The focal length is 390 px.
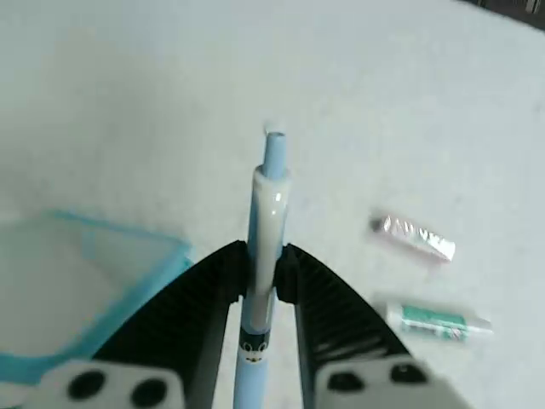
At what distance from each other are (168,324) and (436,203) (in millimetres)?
286

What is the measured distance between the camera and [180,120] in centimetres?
34.3

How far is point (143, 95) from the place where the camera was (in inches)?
13.69

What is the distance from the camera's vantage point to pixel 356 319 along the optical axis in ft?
0.32

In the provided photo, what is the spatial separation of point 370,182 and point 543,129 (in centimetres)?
16.2

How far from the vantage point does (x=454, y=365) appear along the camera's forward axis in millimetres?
303

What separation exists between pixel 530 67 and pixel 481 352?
0.832 ft

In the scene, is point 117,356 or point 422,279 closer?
point 117,356

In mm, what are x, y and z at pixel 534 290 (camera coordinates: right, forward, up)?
(216, 314, -75)

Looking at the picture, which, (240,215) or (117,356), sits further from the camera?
(240,215)

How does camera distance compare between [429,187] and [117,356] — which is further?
[429,187]

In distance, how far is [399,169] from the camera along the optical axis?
33.2cm

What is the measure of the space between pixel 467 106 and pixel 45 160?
37.3cm

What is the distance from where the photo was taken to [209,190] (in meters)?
0.33

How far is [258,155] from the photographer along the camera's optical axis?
33.6cm

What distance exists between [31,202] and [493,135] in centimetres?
40.2

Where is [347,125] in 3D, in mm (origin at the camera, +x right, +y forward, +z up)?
(69, 339, 65)

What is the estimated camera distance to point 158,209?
329 mm

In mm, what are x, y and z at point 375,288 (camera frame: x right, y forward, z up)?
(87, 315, -72)

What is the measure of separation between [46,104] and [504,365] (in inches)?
17.42

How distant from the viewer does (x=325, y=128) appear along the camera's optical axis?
33.9cm
